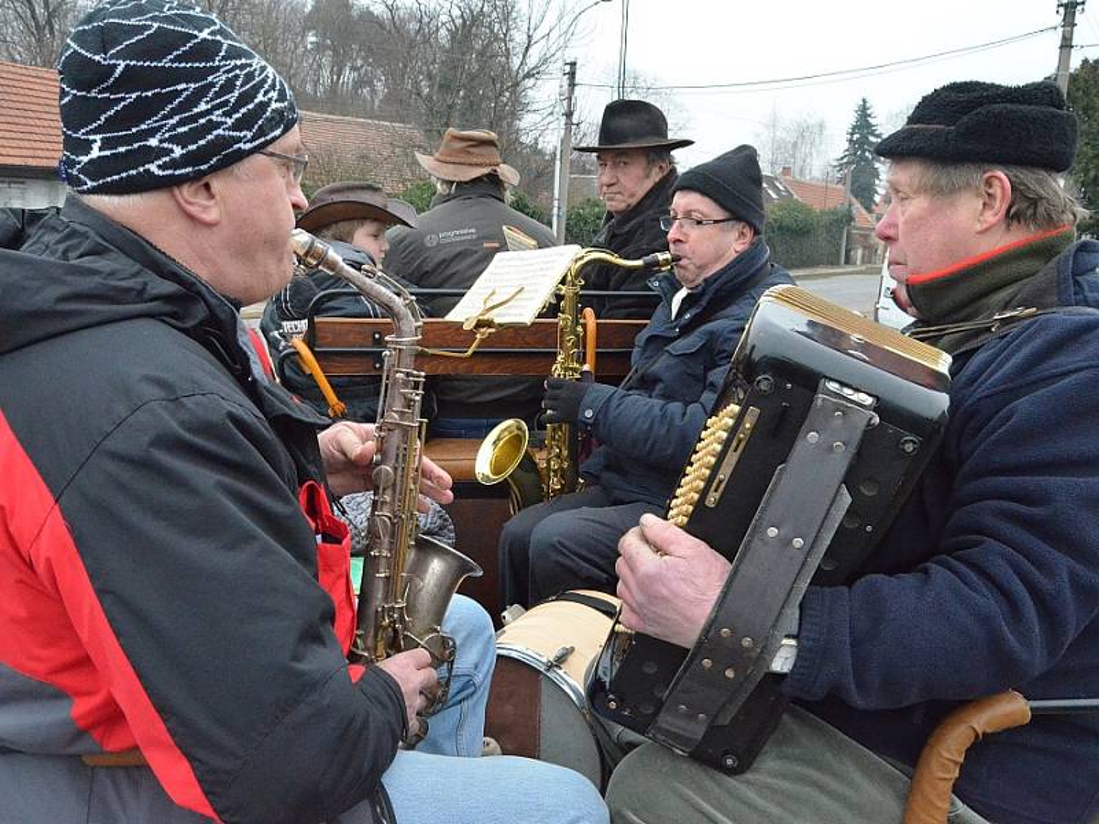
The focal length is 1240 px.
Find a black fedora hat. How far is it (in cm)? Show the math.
Pixel: (633, 128)
Edge pixels: (577, 146), (693, 140)
Apparent size = sqrt((693 - 577)^2 + (146 - 140)^2) = 116 px
Physical size: about 29.8 cm
Depth = focal length * physical size / apparent size = 1240 * 29.8 / 116 = 318.6 cm
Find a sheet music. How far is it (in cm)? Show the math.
Pixel: (517, 283)
Edge pixels: (451, 320), (579, 250)
Apparent size = sqrt((579 - 451)^2 + (320 - 250)^2) = 146 px
Physical size: about 30.6 cm
Depth = focal length * physical size / apparent size = 1240 * 30.6 / 146 = 259.9 cm
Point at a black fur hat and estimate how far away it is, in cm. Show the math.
Pixel: (989, 127)
Edge pixels: (877, 146), (1074, 124)
Apparent size = sqrt((1074 - 877)^2 + (146 - 124)^2) = 198 px
Physical size: about 27.3 cm
Depth = focal length * physical size / apparent size = 1240 * 27.3 / 198 = 171.0 cm
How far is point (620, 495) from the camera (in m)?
2.544
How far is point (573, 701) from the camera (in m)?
1.942
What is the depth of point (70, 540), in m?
1.398
